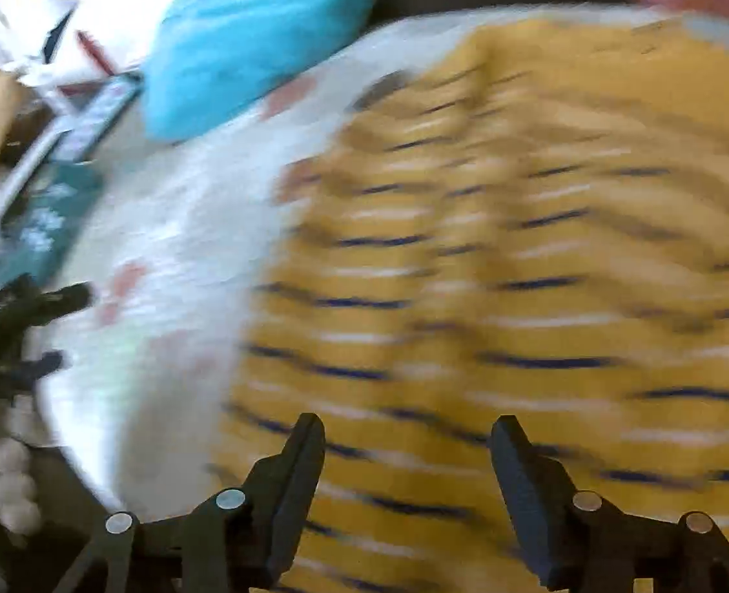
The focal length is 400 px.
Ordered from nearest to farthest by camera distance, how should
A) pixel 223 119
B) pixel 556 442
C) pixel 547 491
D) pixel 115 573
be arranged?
pixel 115 573 < pixel 547 491 < pixel 556 442 < pixel 223 119

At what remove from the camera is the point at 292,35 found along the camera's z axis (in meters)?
0.409

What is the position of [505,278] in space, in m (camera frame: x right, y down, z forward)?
(0.068, -0.009, 0.184)

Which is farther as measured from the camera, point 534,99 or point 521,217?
point 534,99

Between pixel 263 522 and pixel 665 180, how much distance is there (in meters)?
0.231

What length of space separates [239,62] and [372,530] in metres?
0.513

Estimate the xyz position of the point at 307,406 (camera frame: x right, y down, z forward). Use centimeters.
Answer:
(-3.1, 5.8, 20.5)

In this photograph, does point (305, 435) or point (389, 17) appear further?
point (389, 17)

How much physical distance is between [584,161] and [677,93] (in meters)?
0.115

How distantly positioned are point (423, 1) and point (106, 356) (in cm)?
59.3

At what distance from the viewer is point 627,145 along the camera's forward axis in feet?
0.627

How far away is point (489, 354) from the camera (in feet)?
0.570

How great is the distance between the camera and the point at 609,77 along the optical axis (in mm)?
230

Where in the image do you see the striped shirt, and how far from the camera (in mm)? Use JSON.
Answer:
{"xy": [544, 275], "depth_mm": 175}

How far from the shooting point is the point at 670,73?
20.3 cm

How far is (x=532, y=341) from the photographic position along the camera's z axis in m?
0.166

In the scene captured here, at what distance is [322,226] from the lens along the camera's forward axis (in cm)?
26.7

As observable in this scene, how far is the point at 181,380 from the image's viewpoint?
295 mm
